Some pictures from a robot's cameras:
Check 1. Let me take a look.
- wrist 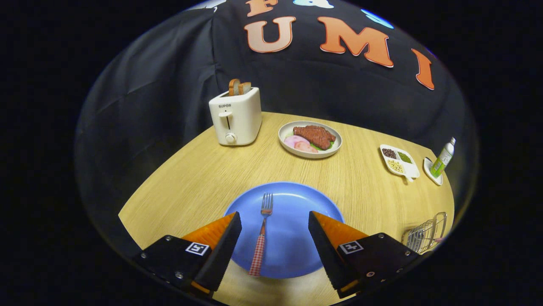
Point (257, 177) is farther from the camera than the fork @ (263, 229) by 13.2 cm.
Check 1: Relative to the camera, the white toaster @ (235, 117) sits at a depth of 34.3 cm.
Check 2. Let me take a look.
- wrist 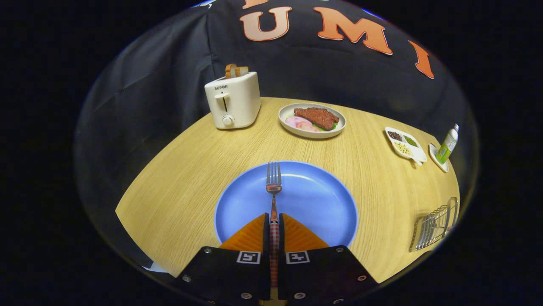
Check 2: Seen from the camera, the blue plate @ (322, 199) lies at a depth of 20.5 cm.
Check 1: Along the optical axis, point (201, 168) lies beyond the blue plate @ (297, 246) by 16.8 cm.
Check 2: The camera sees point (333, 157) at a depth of 29.4 cm.
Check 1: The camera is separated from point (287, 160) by 37.4 cm.
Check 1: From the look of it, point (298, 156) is 38.9 cm from the camera.
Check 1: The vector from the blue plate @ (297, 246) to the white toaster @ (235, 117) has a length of 36.0 cm.
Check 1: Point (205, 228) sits 9.9 cm from the camera.
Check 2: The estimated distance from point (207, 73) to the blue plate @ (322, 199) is 93.2 cm.
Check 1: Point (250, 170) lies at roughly 34.5 cm from the camera.
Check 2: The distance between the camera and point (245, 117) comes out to 36.4 cm.
